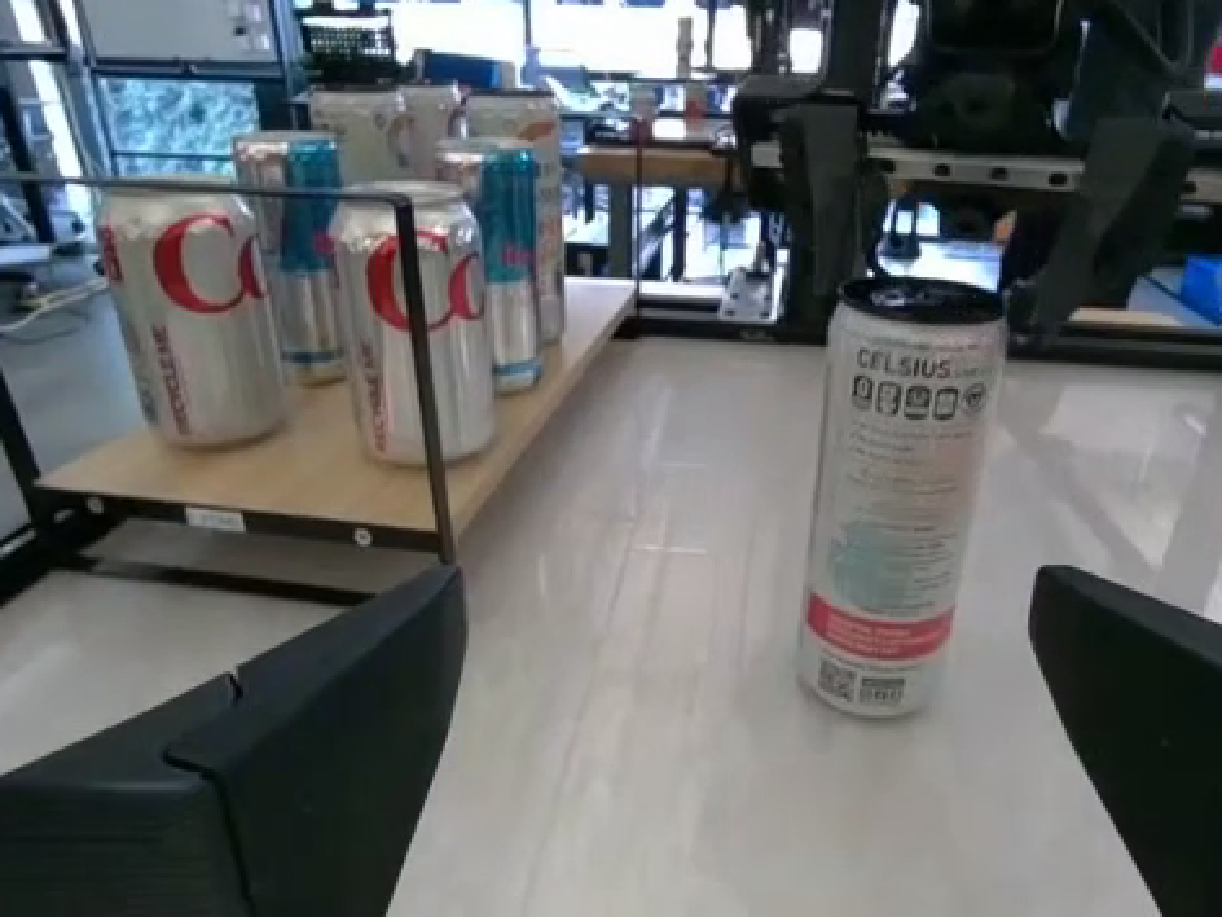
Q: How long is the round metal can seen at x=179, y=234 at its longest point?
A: 4.5 inches
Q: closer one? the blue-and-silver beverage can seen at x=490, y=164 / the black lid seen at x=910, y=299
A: The black lid
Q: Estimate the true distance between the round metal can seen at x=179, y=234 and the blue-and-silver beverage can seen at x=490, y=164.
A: 5.9 inches
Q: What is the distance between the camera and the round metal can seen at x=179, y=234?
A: 14.1 inches
